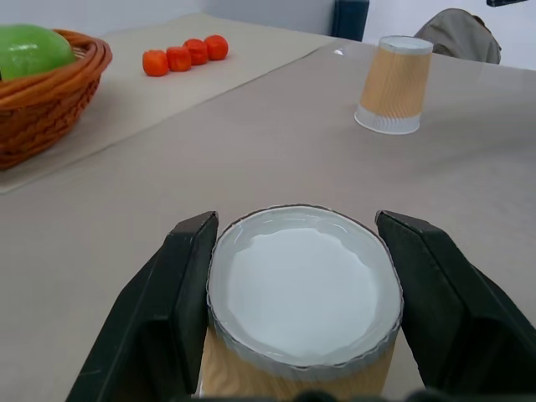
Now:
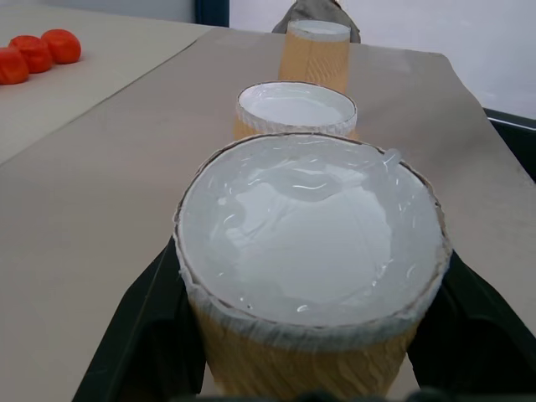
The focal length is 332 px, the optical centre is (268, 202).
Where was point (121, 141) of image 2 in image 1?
[238, 116]
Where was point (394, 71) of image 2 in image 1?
[500, 90]
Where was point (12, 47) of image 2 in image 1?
[185, 46]
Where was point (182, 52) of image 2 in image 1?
[304, 58]
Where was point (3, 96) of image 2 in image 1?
[173, 79]
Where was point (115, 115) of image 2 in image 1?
[240, 99]
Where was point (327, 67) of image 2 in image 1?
[405, 76]
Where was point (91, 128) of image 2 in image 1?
[221, 105]
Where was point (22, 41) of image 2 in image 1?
[191, 42]
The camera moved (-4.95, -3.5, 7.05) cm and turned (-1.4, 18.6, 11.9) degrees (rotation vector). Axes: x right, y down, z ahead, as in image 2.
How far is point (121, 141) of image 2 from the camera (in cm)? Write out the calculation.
Same point in image 1: (238, 116)
Lens distortion: small
Corrected for the turn = (238, 116) rotated by (1.4, -18.6, -11.9) degrees = (101, 119)
Disparity in y = 119 − 141 = -22 px
Pixels from centre = 119 − 202 = -83 px
Depth = (focal length × move down − pixels from centre × move ahead) / disparity = (332 × (-3.5) − (-83) × 7.05) / (-22) = (-1162 − (-585.15)) / (-22) = -576.85 / (-22) = 26.2 cm
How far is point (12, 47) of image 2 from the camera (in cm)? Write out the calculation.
Same point in image 1: (185, 46)
Lens distortion: small
Corrected for the turn = (185, 46) rotated by (1.4, -18.6, -11.9) degrees = (14, 45)
Disparity in x = 14 − 12 = 2 px, too small to triangulate
Depth ≈ 33.4 cm
